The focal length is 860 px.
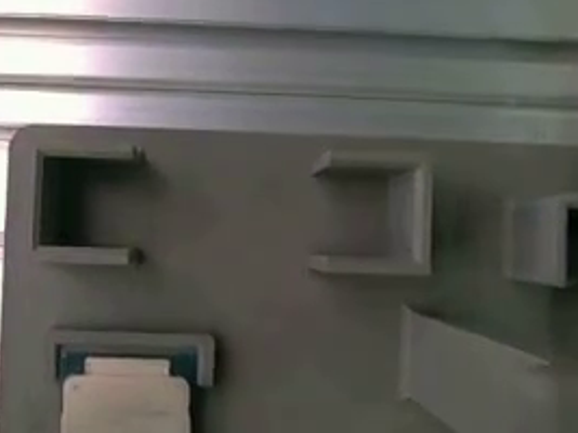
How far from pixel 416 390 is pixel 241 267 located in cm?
7.3

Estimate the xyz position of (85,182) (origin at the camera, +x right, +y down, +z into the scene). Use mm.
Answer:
(-72, -12, 299)

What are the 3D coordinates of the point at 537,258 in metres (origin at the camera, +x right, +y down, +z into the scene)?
(0.081, 0.014, 0.289)

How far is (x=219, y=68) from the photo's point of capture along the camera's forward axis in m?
0.312

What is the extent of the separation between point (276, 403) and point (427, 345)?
59 mm

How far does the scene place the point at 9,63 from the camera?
0.997 feet

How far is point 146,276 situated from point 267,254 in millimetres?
43

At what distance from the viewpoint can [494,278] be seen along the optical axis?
12.39 inches

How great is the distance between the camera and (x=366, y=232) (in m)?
0.310

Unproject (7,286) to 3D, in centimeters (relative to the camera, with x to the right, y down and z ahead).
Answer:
(-9.9, 2.5, 29.5)

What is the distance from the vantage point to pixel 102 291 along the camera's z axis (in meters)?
0.299

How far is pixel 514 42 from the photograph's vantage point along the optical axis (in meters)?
0.324

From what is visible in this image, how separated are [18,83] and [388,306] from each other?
0.155 m

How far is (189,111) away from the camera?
1.019ft

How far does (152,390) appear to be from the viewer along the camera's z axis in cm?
28.6

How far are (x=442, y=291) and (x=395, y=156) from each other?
6.4 centimetres

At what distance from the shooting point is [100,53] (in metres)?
0.307

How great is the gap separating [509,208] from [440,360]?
0.243 ft
